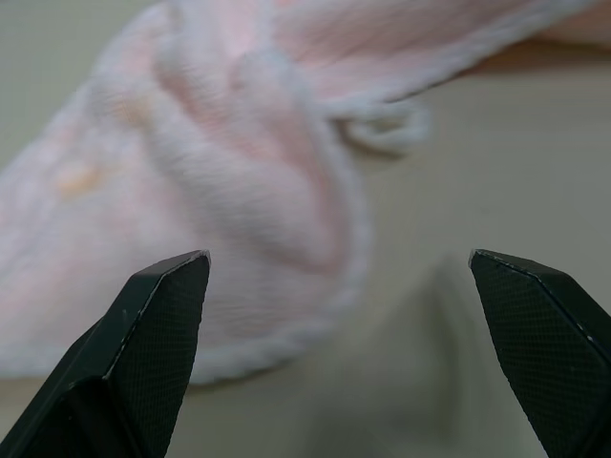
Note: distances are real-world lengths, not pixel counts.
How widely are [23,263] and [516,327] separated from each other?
165 millimetres

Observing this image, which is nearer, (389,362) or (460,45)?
(389,362)

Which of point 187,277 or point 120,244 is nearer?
point 187,277

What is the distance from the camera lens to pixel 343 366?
0.102 meters

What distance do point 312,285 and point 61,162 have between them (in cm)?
13.5

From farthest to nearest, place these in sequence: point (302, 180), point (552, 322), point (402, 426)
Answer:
point (302, 180) → point (402, 426) → point (552, 322)

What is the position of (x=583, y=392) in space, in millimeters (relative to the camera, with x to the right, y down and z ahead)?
(45, 26, 61)

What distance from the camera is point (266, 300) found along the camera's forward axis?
112 millimetres

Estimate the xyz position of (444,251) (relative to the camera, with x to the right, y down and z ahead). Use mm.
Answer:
(41, 6, 112)

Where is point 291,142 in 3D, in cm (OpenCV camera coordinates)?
(-0.5, -3.2, 13.7)

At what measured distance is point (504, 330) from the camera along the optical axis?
84 mm

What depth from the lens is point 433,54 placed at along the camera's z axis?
15.0cm

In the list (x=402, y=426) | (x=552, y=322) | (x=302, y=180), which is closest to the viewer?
(x=552, y=322)

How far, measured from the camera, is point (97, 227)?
0.469 feet

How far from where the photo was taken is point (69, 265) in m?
0.137

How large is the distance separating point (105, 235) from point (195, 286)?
7.1 centimetres

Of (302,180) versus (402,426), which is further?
(302,180)

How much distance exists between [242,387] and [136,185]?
9.0cm

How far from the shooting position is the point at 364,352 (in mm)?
103

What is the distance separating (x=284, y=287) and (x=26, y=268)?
10.3 cm

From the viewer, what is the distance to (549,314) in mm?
68

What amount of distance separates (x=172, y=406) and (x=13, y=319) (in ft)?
0.312

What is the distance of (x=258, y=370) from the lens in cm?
10.2
